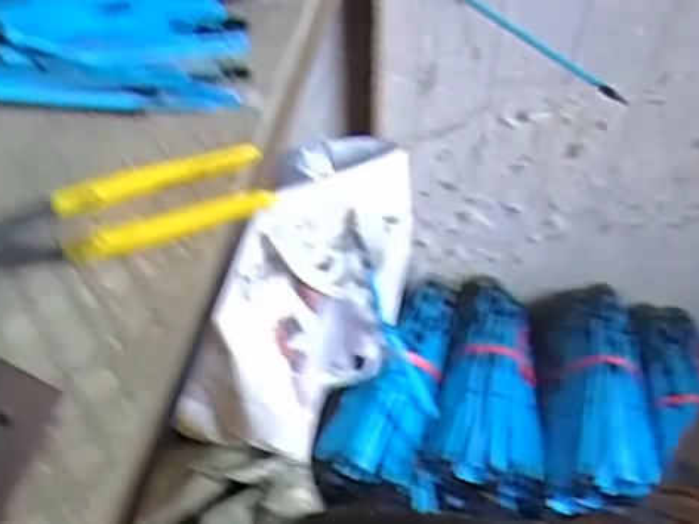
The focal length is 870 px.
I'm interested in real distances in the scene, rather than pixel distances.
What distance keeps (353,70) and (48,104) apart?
514mm

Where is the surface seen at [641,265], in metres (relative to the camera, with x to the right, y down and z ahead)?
(0.353, 0.004, 1.062)

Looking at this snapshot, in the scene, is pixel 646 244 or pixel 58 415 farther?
pixel 646 244

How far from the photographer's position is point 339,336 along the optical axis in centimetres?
96.3

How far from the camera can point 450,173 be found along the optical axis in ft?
3.36

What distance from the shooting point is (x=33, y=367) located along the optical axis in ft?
1.29

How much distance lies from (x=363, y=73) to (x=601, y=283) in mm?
419

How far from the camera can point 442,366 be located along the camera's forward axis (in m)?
1.06

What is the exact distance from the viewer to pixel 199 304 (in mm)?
421

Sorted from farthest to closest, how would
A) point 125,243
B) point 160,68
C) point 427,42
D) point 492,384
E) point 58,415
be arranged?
1. point 492,384
2. point 427,42
3. point 160,68
4. point 125,243
5. point 58,415

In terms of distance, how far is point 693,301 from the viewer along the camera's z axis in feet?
3.55

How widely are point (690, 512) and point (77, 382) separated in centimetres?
27.0

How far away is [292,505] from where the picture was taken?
0.95m

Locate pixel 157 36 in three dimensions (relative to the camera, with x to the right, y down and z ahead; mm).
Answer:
(-117, -138, 528)

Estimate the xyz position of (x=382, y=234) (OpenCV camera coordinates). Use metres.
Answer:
(0.034, -0.028, 0.895)

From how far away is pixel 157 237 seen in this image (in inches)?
17.00

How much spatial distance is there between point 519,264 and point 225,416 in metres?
0.44

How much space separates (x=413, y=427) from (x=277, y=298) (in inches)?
9.64

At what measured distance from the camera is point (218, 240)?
43.9cm

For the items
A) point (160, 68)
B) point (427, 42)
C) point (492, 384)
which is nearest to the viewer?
point (160, 68)

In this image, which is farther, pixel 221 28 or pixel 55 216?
pixel 221 28

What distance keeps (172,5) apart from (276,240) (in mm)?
340

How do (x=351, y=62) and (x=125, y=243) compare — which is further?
(x=351, y=62)
